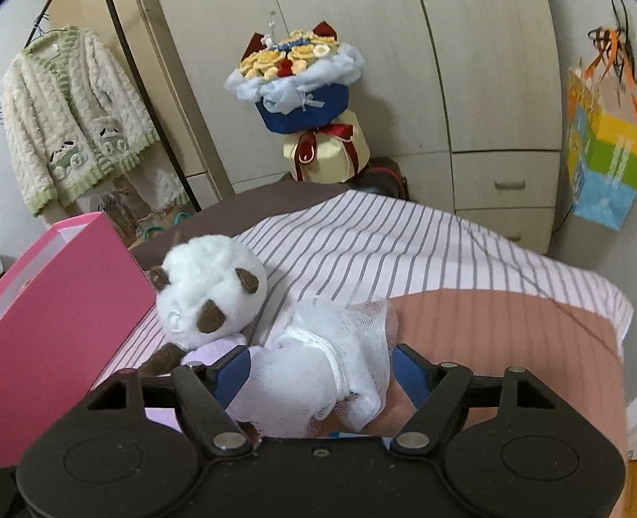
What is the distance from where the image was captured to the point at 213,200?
1.226m

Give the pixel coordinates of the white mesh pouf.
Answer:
[325,362]

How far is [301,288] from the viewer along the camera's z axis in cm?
24.0

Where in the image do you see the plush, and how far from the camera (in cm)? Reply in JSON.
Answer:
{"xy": [210, 295], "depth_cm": 17.8}

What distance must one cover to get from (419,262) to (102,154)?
1.076 meters

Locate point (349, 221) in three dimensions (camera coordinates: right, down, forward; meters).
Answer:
(0.032, -0.039, 0.327)

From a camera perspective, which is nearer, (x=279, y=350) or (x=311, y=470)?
(x=311, y=470)

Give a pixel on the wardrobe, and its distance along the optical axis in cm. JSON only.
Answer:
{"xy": [483, 70], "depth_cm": 59.5}

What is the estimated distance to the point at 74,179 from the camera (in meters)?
0.756

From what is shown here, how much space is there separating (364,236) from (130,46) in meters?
1.219

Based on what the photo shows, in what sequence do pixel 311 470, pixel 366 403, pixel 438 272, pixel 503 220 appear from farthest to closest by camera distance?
pixel 503 220, pixel 438 272, pixel 366 403, pixel 311 470

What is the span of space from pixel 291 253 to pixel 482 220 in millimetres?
803

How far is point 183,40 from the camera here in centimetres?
70.6

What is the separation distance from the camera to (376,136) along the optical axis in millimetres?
800

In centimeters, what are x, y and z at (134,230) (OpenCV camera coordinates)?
(-95.8, -16.6, 141.3)

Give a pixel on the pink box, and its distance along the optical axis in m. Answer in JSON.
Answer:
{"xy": [63, 320], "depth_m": 0.193}

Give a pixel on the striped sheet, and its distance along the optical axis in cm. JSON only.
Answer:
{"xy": [379, 245], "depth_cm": 27.5}

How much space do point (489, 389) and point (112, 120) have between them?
4.068ft

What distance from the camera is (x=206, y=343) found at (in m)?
0.180

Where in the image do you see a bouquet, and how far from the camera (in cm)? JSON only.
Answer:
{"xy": [300, 83], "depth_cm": 50.8}

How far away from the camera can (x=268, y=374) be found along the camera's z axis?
0.424 feet

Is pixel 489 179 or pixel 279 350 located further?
pixel 489 179

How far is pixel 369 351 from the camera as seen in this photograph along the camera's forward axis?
0.462 ft
